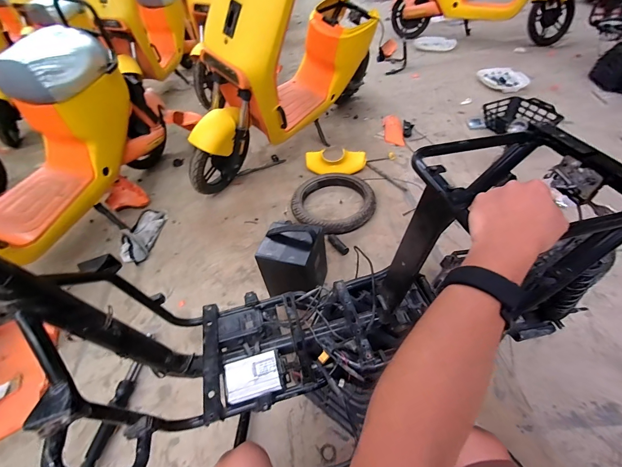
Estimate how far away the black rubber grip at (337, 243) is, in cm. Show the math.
Edges: (328, 234), (347, 254)
Real size ≈ 10.4 cm
Size in the image = √((347 − 328)² + (254 − 234)²) = 28 px
Focal length ≈ 290 px
Depth = focal length × real size / size in the image = 290 × 10.4 / 28 = 107.7 cm
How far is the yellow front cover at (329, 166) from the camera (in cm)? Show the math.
Edges: (305, 162), (366, 161)
Real size ≈ 29.5 cm
Size in the image = √((366 − 305)² + (162 − 161)²) = 61 px
Depth = focal length × real size / size in the image = 290 × 29.5 / 61 = 140.2 cm
